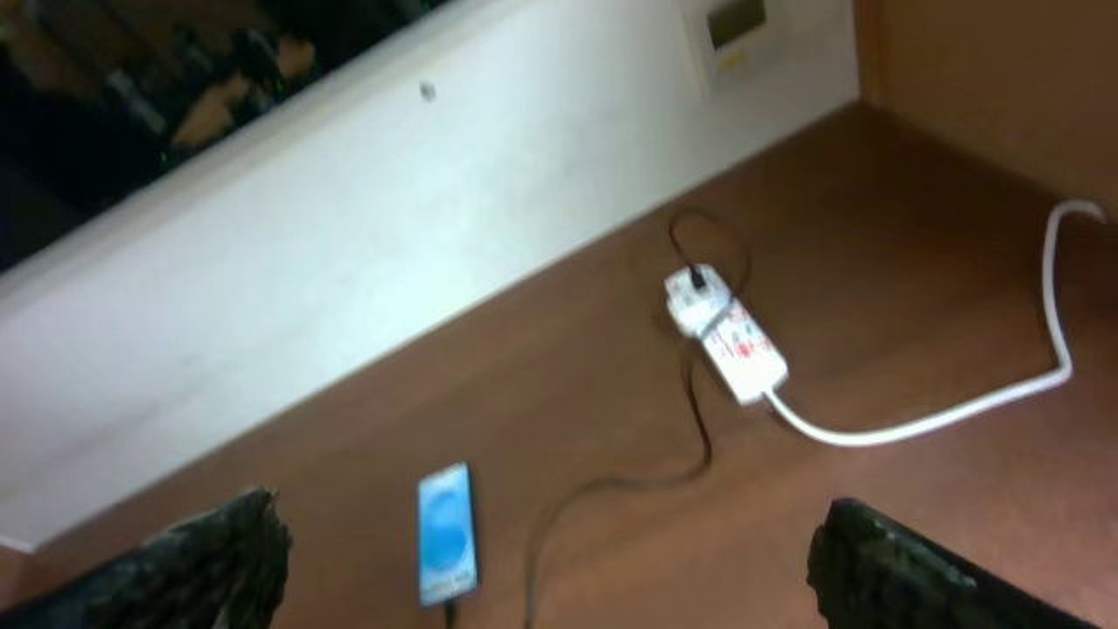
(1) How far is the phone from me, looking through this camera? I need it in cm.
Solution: 65.1
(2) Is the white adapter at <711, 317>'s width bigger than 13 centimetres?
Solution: no
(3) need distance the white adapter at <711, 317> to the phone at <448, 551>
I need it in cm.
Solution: 41.2
